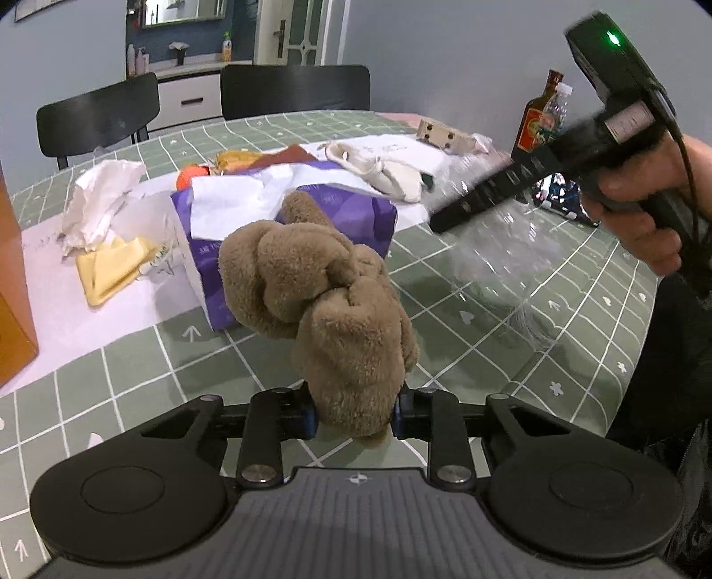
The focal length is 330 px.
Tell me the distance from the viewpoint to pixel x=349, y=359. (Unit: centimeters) Estimated at 9.5 centimeters.
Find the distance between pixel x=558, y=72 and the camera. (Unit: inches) Maybe 20.3 inches.
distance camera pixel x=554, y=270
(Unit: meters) Roughly 0.347 meters from the viewpoint.
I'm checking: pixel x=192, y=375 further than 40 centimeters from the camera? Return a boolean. false
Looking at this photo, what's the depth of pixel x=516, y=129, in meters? Its depth is about 0.703 meters.
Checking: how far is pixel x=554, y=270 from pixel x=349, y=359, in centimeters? ~34.9 centimeters
